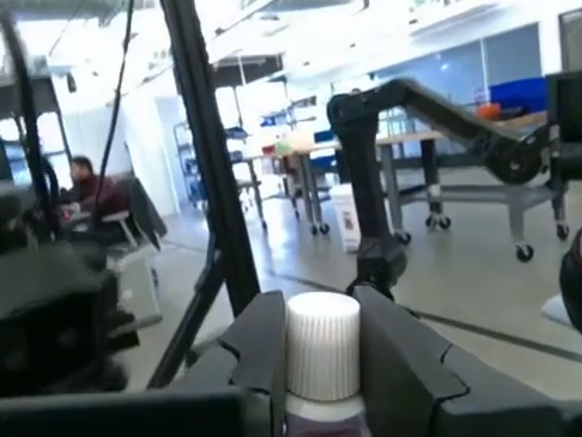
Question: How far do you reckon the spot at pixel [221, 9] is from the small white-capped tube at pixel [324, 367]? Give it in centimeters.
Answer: Approximately 532.3 centimeters

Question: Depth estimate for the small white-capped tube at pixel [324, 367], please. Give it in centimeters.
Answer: Approximately 9.0 centimeters

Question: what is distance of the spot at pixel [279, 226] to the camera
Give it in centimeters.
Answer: Approximately 545.1 centimeters

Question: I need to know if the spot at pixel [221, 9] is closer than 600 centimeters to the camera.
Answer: Yep

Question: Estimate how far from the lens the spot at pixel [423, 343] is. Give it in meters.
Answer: Approximately 0.076 meters

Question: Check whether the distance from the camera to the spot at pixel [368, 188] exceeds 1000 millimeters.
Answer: Nope

